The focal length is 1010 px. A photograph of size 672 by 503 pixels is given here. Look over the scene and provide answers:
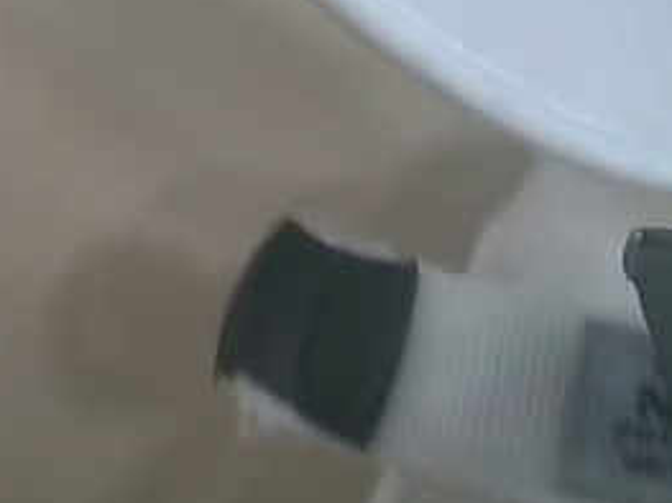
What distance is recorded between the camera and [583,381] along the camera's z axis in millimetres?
104

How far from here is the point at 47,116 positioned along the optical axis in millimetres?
136

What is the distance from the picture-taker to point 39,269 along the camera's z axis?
0.394 ft

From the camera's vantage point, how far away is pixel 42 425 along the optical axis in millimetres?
105

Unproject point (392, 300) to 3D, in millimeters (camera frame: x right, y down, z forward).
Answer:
(5, 5, 99)

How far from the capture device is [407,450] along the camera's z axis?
0.099m

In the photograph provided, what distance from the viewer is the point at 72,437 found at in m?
0.106

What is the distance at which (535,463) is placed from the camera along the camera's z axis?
10.1cm

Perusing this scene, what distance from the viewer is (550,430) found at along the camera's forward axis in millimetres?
102

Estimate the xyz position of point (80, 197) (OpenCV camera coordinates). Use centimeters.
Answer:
(-3.4, -0.7, 13.1)

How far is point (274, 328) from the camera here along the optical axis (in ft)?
0.308

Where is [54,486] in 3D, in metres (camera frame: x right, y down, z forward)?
(-0.029, 0.024, 0.101)
